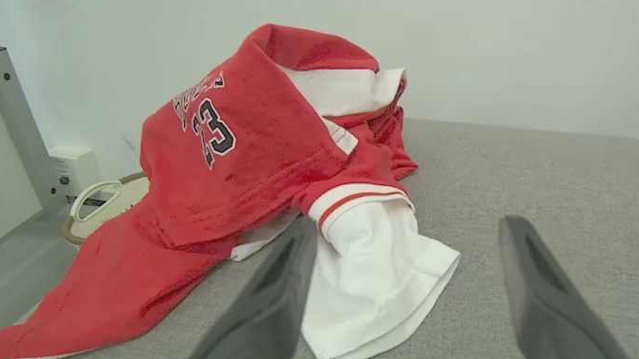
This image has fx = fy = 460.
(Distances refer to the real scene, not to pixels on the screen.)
A straight line from the spot at (256,137) to the spot at (166,196) would be 7 centimetres long.
The photo places the spot at (495,41) at a depth of 58 centimetres.
The distance between the camera and the spot at (267,132) comes out to 26 centimetres.
The z-distance from the camera to the spot at (194,40) is 75 centimetres.
Taking depth into account, the spot at (267,132) and the spot at (495,41) are 44 centimetres apart.
The z-distance from the camera to the spot at (637,248) is 24 centimetres.
The distance between the camera and the spot at (166,196) comes out to 29 centimetres.
